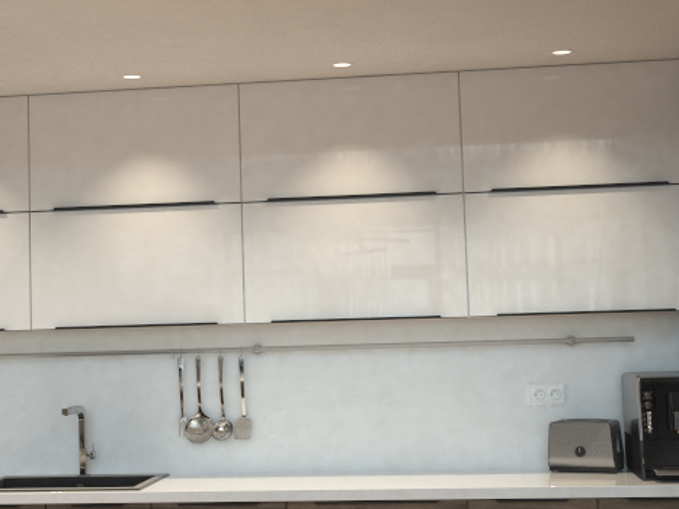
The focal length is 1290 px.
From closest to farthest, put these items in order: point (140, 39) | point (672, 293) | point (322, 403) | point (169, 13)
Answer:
1. point (169, 13)
2. point (140, 39)
3. point (672, 293)
4. point (322, 403)

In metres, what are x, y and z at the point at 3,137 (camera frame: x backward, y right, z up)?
(-5.13, -1.35, 0.47)

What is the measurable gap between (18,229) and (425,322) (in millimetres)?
1680

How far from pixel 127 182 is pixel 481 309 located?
147 centimetres

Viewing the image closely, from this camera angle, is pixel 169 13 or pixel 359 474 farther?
pixel 359 474

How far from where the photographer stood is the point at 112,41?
426 centimetres

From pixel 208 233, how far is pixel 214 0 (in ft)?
4.64

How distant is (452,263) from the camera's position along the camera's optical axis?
4942mm

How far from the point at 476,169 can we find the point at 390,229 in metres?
0.40

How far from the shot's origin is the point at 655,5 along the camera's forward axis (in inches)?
160

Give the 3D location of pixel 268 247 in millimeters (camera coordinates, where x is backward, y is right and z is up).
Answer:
(-5008, -278, 26)

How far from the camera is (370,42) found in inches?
175

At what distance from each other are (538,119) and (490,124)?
0.18 meters

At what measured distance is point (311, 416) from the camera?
5274 millimetres

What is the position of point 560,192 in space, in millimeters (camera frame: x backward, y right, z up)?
(-4924, 834, 235)

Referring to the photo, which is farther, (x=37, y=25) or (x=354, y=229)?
(x=354, y=229)

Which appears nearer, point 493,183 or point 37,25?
point 37,25

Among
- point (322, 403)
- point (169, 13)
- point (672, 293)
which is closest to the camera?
point (169, 13)

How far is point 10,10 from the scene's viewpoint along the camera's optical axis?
3811mm

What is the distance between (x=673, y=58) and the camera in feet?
16.1

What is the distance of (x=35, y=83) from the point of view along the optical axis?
16.1ft

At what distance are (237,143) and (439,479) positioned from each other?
150 cm

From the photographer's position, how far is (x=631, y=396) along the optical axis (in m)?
4.87
